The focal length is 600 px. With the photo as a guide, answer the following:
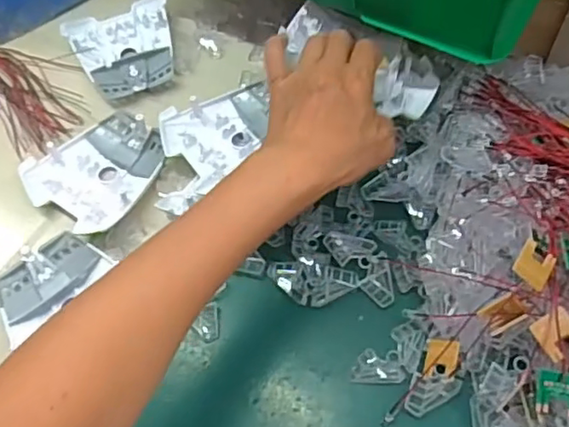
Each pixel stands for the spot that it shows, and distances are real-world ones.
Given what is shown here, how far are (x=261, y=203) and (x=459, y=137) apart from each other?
7.74 inches

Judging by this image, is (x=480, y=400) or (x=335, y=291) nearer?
(x=480, y=400)

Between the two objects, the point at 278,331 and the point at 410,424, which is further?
the point at 278,331

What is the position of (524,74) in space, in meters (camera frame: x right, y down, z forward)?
(0.199, -0.116, 0.490)

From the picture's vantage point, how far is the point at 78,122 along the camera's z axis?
53.9 centimetres

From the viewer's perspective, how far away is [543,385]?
1.236 feet

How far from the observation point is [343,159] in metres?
0.375

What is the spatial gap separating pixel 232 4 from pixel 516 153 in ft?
1.034

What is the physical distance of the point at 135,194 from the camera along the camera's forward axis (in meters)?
0.482

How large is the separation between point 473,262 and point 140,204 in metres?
0.262

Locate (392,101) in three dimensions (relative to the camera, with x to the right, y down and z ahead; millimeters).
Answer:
(87, -90, 476)

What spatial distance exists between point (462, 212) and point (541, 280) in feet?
0.228

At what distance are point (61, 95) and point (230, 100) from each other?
0.562 feet

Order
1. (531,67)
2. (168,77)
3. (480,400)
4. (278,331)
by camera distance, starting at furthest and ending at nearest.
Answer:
1. (168,77)
2. (531,67)
3. (278,331)
4. (480,400)

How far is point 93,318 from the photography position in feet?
0.947

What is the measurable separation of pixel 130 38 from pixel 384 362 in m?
0.388

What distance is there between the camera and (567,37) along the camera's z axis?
47.6 cm

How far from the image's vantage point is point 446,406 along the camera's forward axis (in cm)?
40.1

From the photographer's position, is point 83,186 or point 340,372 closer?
point 340,372

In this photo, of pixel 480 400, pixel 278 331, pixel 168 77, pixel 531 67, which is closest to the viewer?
pixel 480 400

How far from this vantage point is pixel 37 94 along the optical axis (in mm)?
558

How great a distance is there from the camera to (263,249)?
46.3 cm

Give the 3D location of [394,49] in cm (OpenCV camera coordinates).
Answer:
(9.1, -13.5, 48.3)
